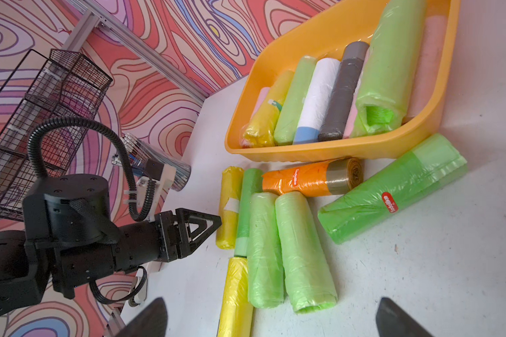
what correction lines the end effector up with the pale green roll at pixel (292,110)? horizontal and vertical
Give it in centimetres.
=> Right by 3.3cm, up by 1.8cm
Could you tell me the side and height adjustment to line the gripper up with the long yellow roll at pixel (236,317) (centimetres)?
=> Left by 5.0cm, down by 20.9cm
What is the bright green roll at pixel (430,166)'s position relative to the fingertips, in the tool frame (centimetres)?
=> Right by 15.2cm, up by 0.4cm, forward by 13.9cm
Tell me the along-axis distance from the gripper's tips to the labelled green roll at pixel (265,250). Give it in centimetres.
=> 17.4cm
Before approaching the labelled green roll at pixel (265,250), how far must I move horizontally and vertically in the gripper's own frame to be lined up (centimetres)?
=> Left by 1.0cm, down by 12.6cm
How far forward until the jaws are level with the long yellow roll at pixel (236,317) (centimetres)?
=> 14.0cm
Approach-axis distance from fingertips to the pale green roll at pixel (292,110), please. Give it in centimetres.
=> 33.4cm
